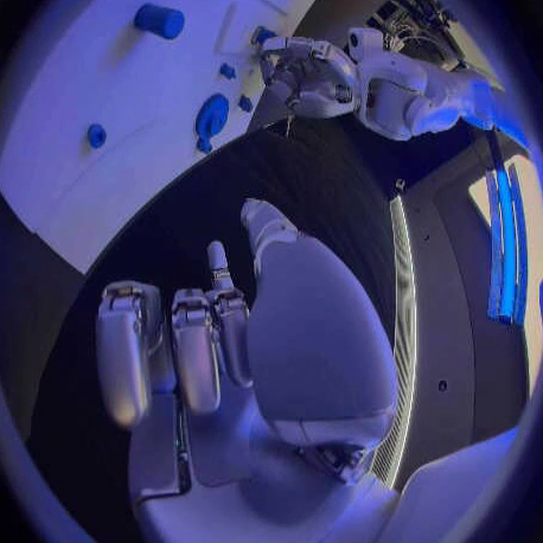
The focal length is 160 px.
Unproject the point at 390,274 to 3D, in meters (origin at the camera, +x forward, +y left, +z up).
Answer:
(1.366, -1.209, -0.021)

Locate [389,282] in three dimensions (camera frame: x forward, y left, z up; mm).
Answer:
(1312, -1147, -84)

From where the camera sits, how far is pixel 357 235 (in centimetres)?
121.0

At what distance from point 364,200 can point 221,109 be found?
1.722 metres

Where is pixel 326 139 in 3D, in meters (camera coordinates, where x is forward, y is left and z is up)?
(1.443, -0.602, 1.135)

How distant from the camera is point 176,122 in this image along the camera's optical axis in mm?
139

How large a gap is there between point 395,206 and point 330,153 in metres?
1.309

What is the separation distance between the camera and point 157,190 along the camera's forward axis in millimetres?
192

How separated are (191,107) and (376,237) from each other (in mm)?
1694

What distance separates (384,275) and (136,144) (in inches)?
66.74

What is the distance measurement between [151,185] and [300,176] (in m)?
1.030

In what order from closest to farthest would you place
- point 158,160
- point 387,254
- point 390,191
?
point 158,160
point 387,254
point 390,191

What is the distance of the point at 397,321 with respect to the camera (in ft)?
3.859

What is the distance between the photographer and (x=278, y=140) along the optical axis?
101.2 centimetres

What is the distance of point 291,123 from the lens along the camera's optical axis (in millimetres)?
1173

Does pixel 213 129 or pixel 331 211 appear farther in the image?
pixel 331 211

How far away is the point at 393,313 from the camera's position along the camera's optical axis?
1.225 m

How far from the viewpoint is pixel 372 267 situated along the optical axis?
121.8 cm

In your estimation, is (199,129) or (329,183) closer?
(199,129)

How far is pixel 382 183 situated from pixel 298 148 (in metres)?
1.733

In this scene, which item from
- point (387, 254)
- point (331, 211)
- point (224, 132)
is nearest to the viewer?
point (224, 132)

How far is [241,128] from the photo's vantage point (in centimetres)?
29.8
